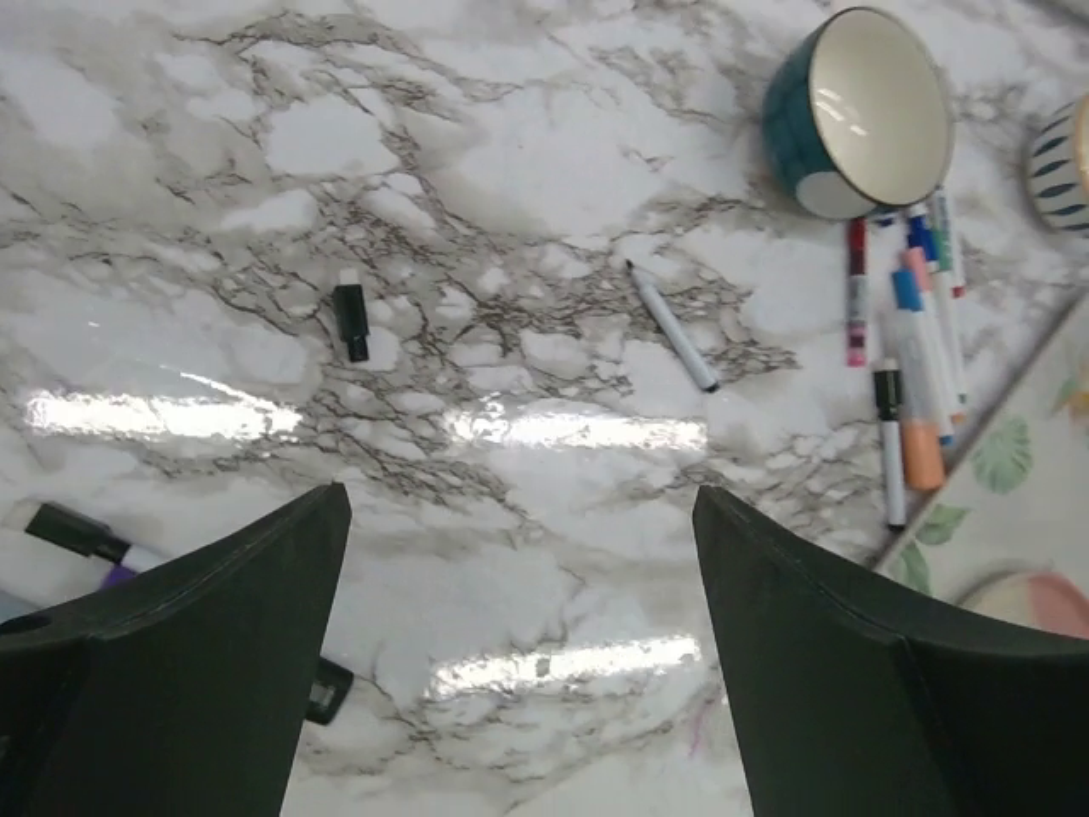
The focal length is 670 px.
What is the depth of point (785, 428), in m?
0.40
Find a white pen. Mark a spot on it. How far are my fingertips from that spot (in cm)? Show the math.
Where the fingertips would meet: at (520, 500), depth ≈ 14.9 cm
White pen: at (686, 349), depth ≈ 37.0 cm
Forward = object depth - fingertip depth = 37.0 - 14.9 = 22.1 cm
Right of the fingertips ≈ 8.3 cm
Down from the fingertips ≈ -5.6 cm
Straight-line distance = √(forward² + right² + down²) = √(22.1² + 8.3² + (-5.6)²) = 24.3 cm
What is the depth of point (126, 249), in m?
0.27
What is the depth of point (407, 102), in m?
0.32
